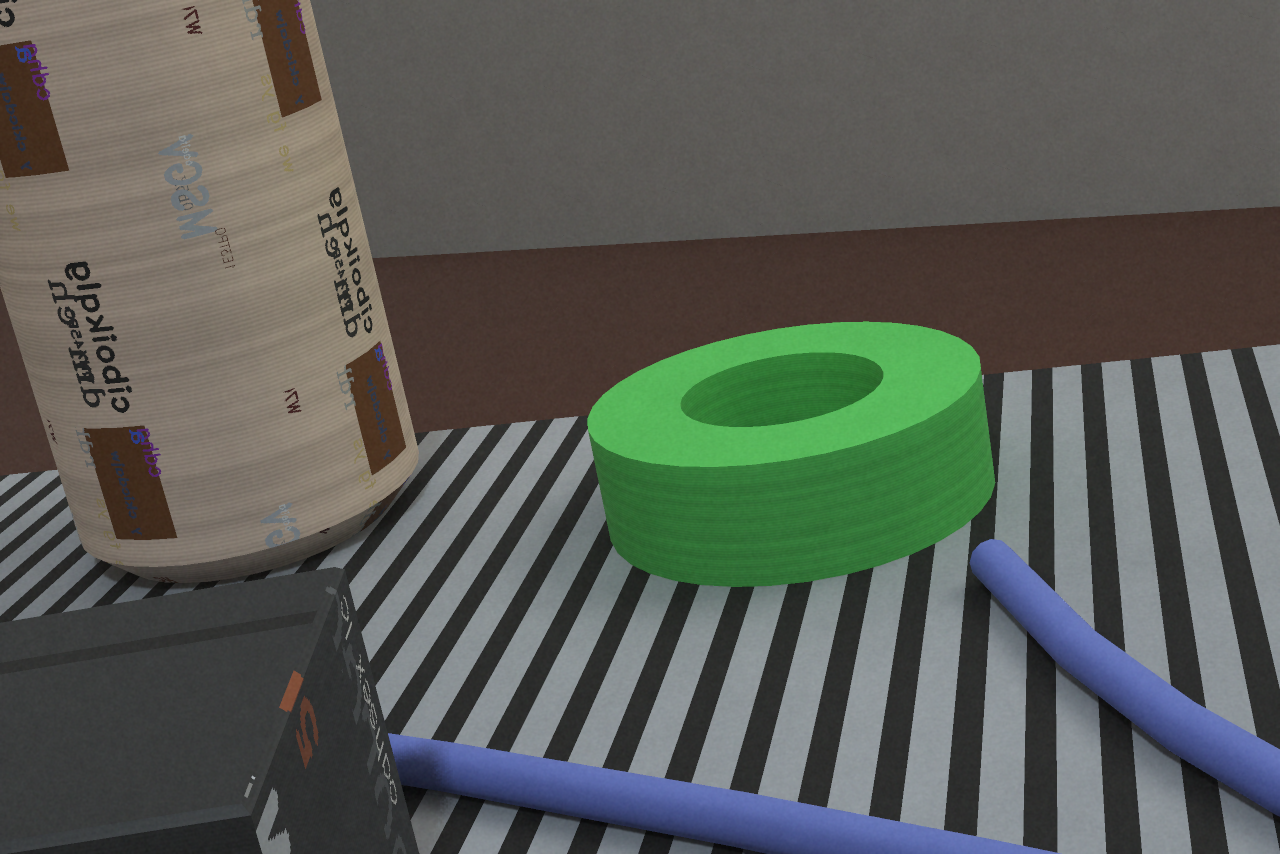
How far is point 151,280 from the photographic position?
0.28m

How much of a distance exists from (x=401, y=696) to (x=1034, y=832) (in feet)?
0.31

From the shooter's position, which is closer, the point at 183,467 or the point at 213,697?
the point at 213,697

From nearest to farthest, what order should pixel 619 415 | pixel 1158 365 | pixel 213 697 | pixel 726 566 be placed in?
pixel 213 697, pixel 726 566, pixel 619 415, pixel 1158 365

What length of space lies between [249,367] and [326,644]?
11.4 centimetres

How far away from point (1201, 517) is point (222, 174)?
15.4 cm

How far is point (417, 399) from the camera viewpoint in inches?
111.23

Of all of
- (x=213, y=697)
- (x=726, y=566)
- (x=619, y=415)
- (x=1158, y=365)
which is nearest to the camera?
(x=213, y=697)

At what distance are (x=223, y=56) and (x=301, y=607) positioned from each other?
0.12 m

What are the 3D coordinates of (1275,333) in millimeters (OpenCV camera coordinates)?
(840, -124, 2411)

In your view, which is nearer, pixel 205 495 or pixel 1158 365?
pixel 205 495

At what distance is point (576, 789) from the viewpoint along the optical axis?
21.1cm

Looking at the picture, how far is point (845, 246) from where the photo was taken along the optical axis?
319.9cm

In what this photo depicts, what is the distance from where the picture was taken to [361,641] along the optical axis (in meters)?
0.20

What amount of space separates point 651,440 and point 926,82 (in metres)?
2.95

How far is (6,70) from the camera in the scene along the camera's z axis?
0.888 ft

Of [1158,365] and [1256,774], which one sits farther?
[1158,365]

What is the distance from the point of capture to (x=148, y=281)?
0.28 metres

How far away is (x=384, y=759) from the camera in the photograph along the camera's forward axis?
0.20m

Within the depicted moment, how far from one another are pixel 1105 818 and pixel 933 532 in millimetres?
76

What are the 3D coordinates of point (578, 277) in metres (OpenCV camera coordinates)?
(-0.112, -0.273, 3.335)

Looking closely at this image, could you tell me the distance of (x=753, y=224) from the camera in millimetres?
3371

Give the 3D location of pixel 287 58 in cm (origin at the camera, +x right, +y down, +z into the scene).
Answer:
(-5.5, -5.8, 28.6)
